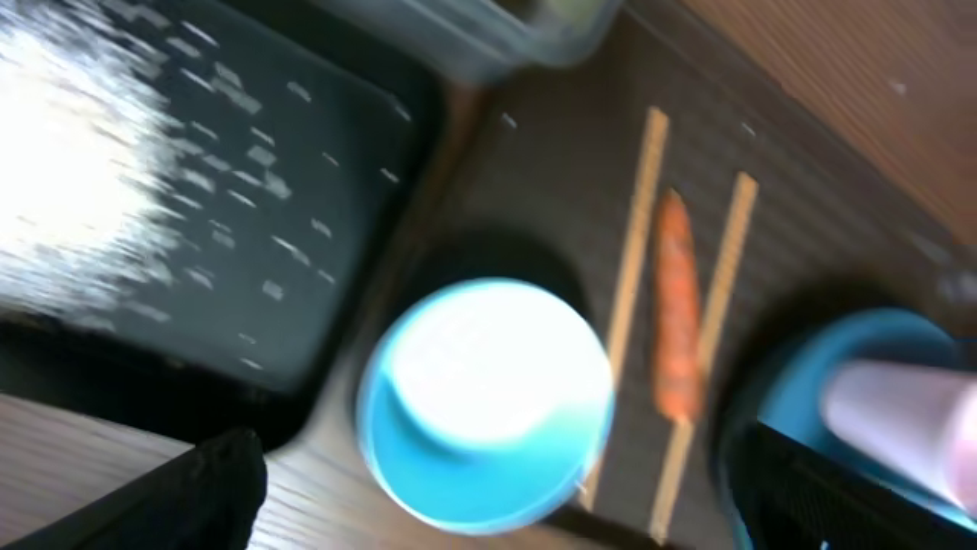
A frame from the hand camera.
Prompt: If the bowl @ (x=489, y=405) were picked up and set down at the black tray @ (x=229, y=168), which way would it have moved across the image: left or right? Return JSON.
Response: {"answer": "left"}

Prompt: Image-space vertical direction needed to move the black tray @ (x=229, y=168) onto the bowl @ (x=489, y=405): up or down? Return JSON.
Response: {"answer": "down"}

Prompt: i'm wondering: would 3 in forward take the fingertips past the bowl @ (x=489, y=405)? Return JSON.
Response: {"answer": false}

